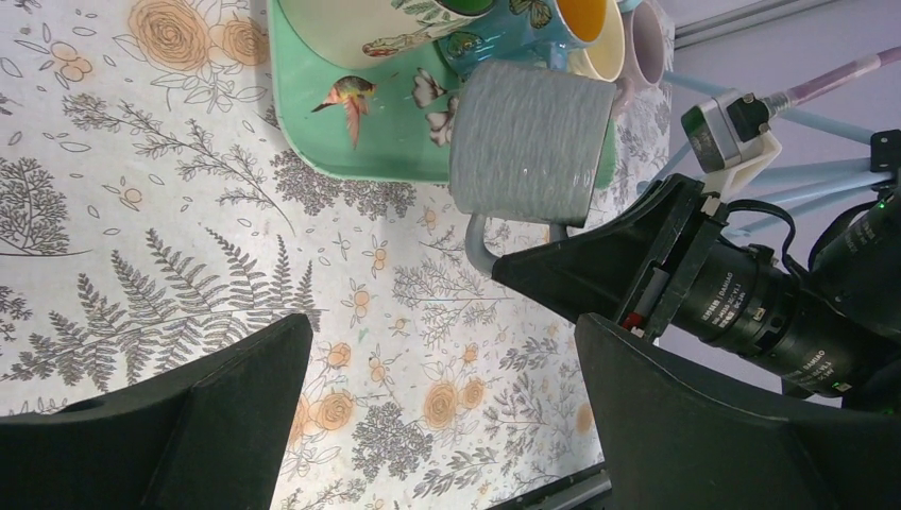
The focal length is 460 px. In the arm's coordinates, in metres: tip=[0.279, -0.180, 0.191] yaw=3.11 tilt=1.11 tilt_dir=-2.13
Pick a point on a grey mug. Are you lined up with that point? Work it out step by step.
Grey mug: pixel (527, 143)
Going straight down, the gripper lands at: (235, 292)
Offset right in the picture ≈ 0.101 m
Offset up in the picture ≈ 0.083 m
Picture right, in the arm's axes = (cos(yaw), sin(yaw)) = (cos(3.11), sin(3.11)) = (-1.000, 0.032)
Picture up, in the arm's axes = (-sin(yaw), cos(yaw)) = (-0.032, -1.000)
Move = offset right × picture right + offset up × picture up = 0.101 × (-1.000, 0.032) + 0.083 × (-0.032, -1.000) = (-0.104, -0.080) m
Target = tip + move = (0.279, -0.180) + (-0.104, -0.080) = (0.175, -0.260) m
Distance to move = √((-0.104)² + (-0.080)²) = 0.131 m
Lined up (within 0.02 m)? 0.131 ≥ 0.02, so no
